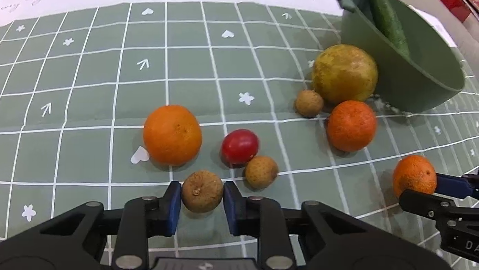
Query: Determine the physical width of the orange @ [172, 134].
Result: 43 millimeters
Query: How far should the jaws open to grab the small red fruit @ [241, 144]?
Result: 29 millimeters
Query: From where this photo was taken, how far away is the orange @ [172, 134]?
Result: 175 millimeters
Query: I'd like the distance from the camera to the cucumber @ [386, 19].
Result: 257 millimeters
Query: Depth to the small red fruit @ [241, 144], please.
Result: 192 millimeters
